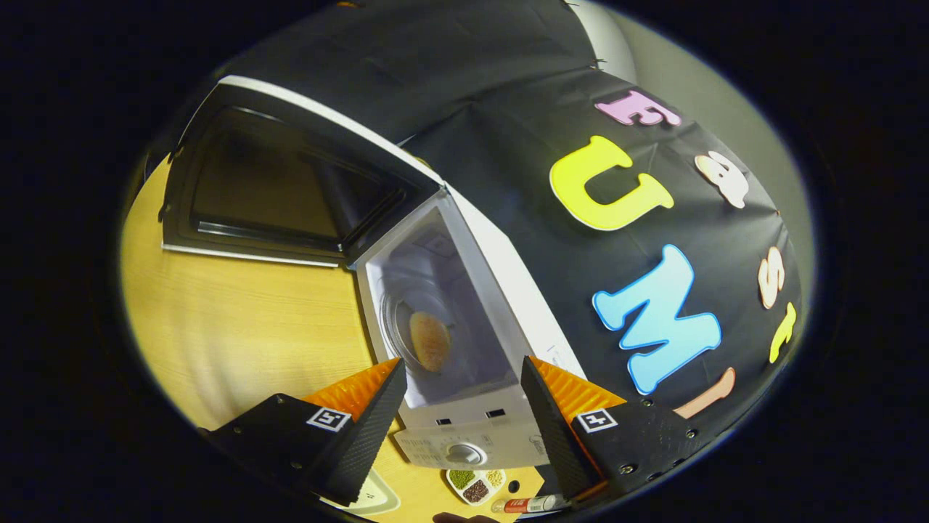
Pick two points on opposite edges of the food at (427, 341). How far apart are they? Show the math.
Actual size ≈ 6.0 cm
Endpoints: (411, 341), (450, 341)
Size in the image = 450 − 411 = 39 px
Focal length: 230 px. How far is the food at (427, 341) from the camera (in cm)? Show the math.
Depth = focal length × actual size ÷ size in the image = 230 × 6.0 ÷ 39 = 35.4 cm
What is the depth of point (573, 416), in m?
0.072
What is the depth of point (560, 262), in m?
0.548
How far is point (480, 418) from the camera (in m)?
0.182
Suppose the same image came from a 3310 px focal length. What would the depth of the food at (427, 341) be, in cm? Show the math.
Depth = focal length × actual size ÷ size in the image = 3310 × 6.0 ÷ 39 = 509.2 cm
